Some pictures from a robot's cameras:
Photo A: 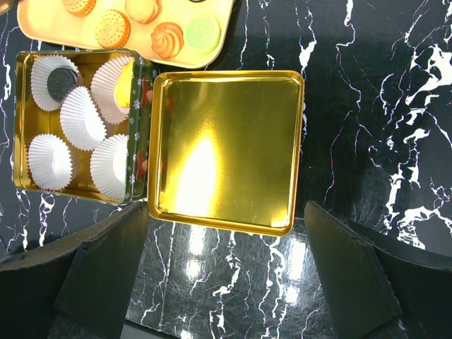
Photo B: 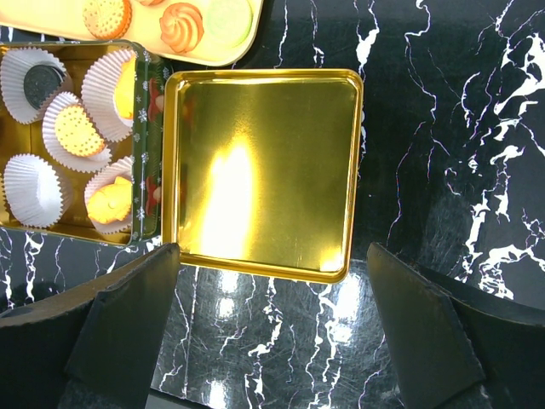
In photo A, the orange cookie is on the left.
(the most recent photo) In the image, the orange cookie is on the left.
